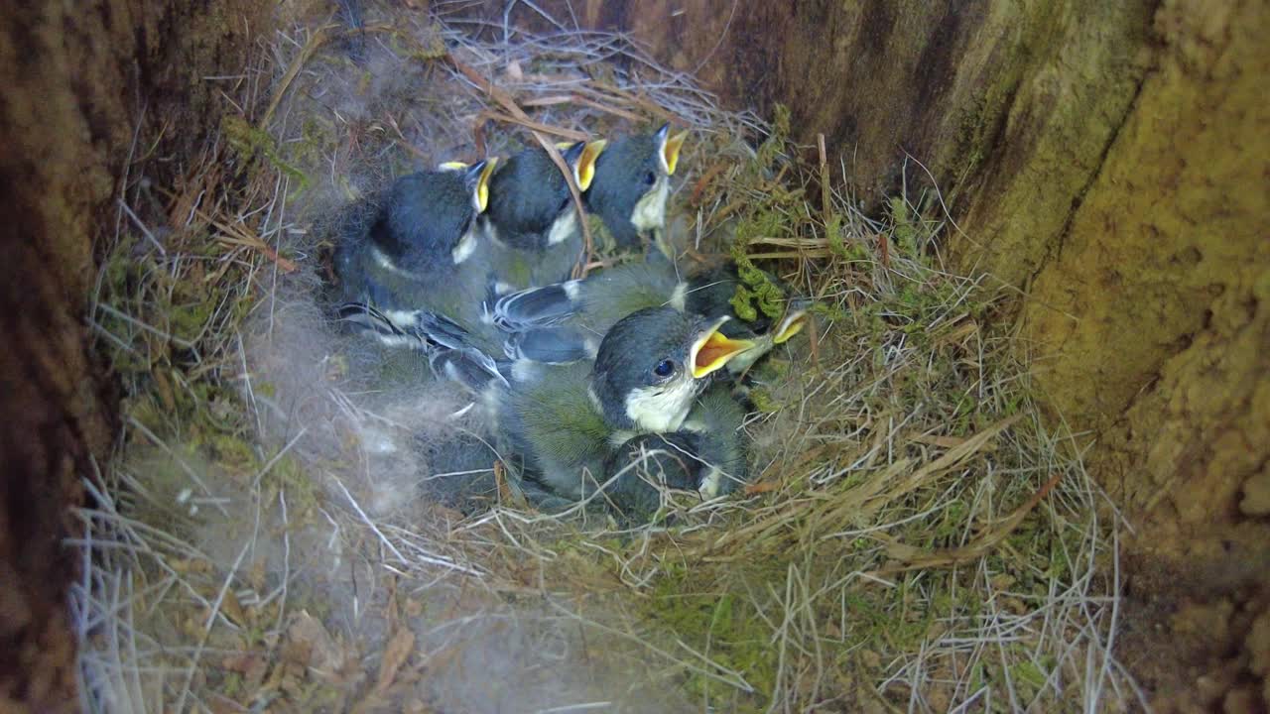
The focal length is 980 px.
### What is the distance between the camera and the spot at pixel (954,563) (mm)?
It's 185 mm away.

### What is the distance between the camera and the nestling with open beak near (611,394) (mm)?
It's 217 mm away.

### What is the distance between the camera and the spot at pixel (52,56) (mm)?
It's 163 mm away.

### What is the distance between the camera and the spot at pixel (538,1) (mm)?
It's 285 mm away.

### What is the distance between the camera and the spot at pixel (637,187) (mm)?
It's 248 mm away.

